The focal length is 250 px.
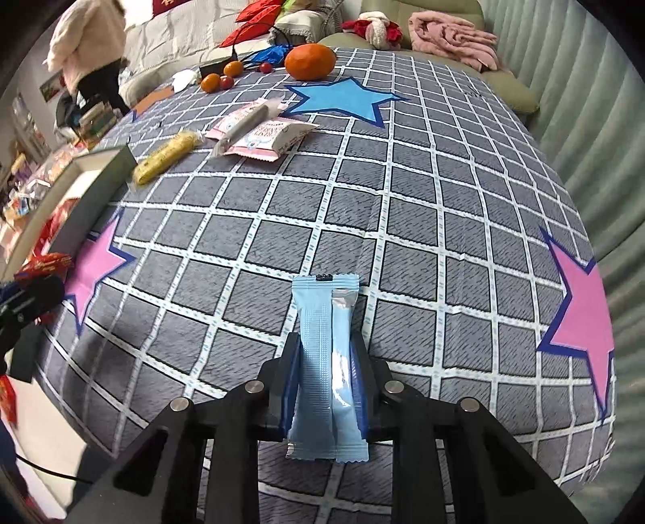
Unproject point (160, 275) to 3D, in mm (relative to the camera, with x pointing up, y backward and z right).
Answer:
(-1, -148, -115)

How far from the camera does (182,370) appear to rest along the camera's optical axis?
116mm

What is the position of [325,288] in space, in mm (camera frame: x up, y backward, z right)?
(-7, -131, 0)

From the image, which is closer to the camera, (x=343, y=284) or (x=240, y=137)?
(x=343, y=284)

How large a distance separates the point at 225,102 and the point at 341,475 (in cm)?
40.5

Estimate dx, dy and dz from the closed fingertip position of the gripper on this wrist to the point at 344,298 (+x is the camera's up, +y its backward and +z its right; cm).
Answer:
(2.4, 0.2, 0.9)

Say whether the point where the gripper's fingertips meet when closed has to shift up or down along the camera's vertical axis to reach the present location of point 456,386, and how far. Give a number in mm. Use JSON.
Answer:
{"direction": "down", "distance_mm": 24}

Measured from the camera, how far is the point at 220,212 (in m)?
0.170

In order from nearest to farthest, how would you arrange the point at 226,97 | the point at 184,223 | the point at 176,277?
1. the point at 176,277
2. the point at 184,223
3. the point at 226,97

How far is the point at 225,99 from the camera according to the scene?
10.65 inches

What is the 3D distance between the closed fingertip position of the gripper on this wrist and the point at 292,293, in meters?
0.032

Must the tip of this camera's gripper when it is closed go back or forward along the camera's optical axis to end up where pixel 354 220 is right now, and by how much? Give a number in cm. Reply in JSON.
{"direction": "forward", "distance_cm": 3.4}

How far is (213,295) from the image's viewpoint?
0.140m

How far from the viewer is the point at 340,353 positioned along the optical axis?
0.371ft

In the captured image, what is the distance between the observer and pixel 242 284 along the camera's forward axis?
14.3 cm

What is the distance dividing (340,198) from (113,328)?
19.2cm

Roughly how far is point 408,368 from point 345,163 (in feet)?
0.524

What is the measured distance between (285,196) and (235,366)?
12.1 centimetres

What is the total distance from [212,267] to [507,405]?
0.204m

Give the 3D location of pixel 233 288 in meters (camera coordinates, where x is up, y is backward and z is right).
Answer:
(-0.008, -0.142, -0.055)

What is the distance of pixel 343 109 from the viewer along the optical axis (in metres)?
0.239

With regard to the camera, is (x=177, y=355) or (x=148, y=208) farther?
(x=148, y=208)

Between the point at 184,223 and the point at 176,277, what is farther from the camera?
the point at 184,223

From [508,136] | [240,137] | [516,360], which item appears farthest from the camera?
[508,136]

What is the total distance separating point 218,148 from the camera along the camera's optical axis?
0.603ft

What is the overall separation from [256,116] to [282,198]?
0.332ft

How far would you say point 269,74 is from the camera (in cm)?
31.8
